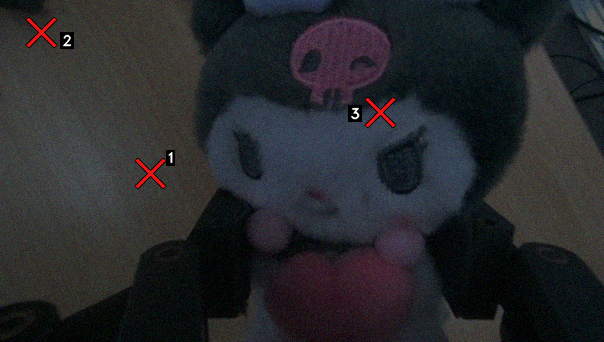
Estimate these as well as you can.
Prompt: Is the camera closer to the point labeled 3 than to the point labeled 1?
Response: Yes

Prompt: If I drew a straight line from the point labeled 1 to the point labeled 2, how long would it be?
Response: Approximately 6.8 in

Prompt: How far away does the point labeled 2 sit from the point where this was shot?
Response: Approximately 12.8 in

